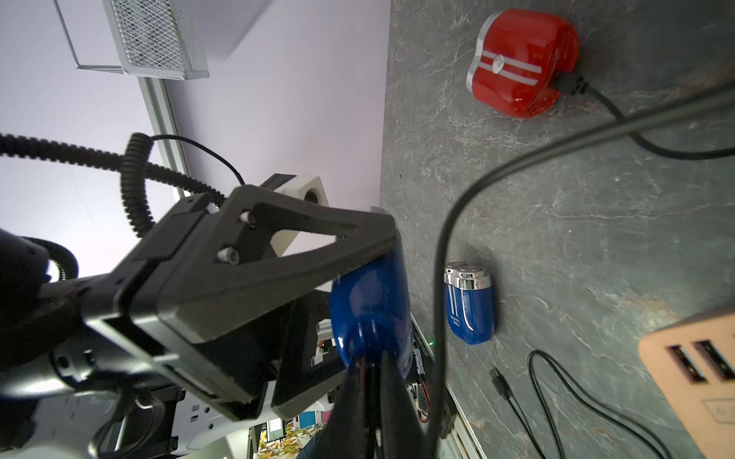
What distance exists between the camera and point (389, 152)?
48.0 cm

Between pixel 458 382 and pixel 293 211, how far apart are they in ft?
1.036

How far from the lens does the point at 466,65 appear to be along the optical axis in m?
0.254

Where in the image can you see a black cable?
[449,222]

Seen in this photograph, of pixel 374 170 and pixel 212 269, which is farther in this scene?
pixel 374 170

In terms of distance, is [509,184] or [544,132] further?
[509,184]

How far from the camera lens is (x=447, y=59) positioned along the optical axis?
0.928 feet

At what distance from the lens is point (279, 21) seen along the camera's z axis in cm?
43.6

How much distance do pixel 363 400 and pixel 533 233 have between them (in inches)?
7.29

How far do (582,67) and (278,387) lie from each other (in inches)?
9.69

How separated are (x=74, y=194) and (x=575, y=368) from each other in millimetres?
746

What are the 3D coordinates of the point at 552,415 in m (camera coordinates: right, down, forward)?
(0.140, 0.138, 0.197)

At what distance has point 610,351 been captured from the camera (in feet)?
0.507

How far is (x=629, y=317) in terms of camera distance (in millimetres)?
144

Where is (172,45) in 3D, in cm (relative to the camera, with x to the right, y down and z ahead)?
(-24.9, -20.9, 32.4)

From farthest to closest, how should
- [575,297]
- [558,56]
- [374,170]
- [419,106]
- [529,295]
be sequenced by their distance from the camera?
1. [374,170]
2. [419,106]
3. [529,295]
4. [575,297]
5. [558,56]

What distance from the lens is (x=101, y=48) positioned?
1.283 feet

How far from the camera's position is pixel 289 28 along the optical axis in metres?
0.443
